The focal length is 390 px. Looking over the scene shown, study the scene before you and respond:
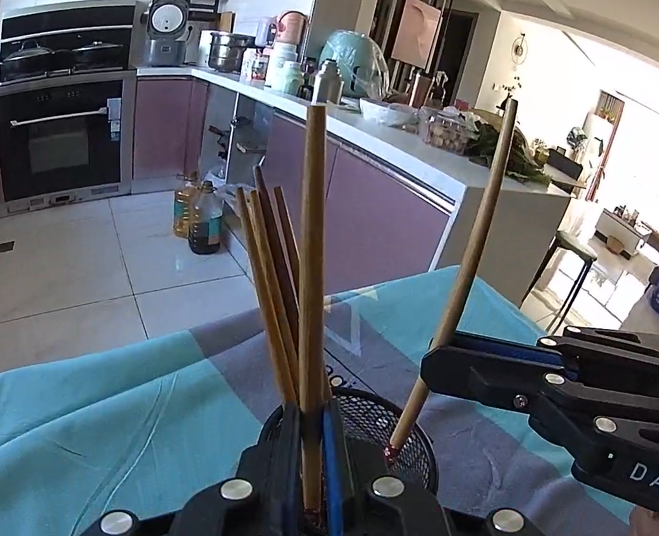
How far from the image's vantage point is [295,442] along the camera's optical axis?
0.302ft

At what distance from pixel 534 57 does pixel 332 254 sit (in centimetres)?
448.2

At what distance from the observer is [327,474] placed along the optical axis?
8.3cm

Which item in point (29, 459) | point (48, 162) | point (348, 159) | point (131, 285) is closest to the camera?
point (29, 459)

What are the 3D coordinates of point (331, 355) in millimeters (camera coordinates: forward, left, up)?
(353, -2, -81)

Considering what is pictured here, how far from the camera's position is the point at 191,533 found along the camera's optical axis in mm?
56

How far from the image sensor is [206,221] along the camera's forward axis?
1708mm

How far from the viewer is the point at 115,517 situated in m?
0.056

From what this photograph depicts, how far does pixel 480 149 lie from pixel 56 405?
40.80 inches

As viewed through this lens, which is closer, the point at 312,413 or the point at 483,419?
the point at 312,413

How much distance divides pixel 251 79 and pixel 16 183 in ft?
4.763

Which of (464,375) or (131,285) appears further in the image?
(131,285)

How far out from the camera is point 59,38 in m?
1.567

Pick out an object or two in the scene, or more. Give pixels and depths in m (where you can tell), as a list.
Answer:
- cloth [52,443]: 0.198 m
- black mesh holder [412,447]

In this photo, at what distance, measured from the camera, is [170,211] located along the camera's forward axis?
2.049 metres

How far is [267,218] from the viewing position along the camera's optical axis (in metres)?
0.173

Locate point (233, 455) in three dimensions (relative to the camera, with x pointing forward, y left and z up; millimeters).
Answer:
(243, 67, -130)

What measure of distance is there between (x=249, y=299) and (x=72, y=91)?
4.987 ft
